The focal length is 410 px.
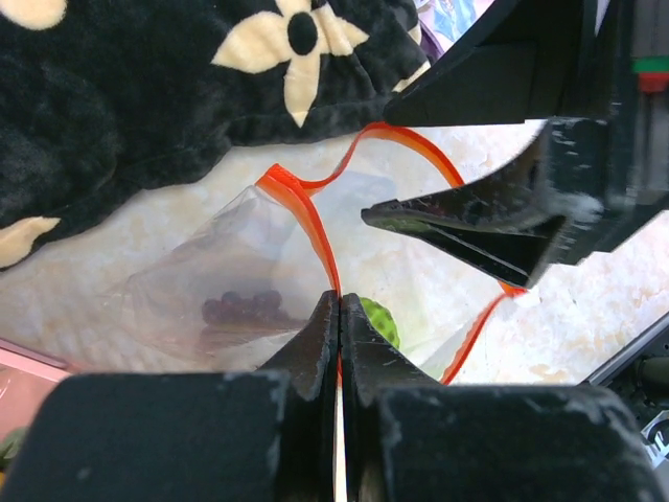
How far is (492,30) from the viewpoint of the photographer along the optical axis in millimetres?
143

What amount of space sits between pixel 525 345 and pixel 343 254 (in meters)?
0.253

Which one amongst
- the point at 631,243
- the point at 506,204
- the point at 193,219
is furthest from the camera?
the point at 631,243

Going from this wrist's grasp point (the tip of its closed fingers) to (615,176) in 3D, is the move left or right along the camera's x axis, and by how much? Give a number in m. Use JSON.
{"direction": "right", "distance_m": 0.058}

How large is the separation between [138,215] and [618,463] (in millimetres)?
456

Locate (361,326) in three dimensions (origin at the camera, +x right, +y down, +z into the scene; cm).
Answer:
(0.6, 2.0, 11.0)

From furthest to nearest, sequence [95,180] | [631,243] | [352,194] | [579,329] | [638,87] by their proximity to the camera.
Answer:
[631,243] > [579,329] > [352,194] > [95,180] > [638,87]

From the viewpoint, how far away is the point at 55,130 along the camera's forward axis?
299 millimetres

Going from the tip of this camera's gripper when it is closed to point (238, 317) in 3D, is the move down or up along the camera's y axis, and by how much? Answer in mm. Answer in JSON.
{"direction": "down", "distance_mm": 48}

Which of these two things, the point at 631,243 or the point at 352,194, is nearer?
the point at 352,194

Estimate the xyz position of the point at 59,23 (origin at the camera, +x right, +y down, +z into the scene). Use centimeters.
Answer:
(-18.4, -15.0, 26.5)

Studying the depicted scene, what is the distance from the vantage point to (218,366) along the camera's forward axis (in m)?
0.407

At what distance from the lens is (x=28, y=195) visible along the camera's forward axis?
323 mm

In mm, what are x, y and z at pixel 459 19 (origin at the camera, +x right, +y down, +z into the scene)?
(158, -307, 536)

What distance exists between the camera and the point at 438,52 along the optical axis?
536 mm

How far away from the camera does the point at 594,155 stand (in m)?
0.088

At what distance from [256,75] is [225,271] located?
0.630 ft

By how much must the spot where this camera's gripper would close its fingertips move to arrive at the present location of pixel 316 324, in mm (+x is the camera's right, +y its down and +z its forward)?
(-7, 1, -37)

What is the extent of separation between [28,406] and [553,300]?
578mm

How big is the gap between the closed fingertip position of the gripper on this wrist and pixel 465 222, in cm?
5.2

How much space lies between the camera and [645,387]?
0.502 metres

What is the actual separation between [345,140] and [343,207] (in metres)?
0.089

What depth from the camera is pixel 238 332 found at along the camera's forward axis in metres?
0.415

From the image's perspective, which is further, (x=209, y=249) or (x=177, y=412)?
(x=209, y=249)

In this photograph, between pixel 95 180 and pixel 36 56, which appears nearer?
pixel 36 56

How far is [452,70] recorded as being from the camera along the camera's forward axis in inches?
6.41

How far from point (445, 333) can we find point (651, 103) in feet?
1.346
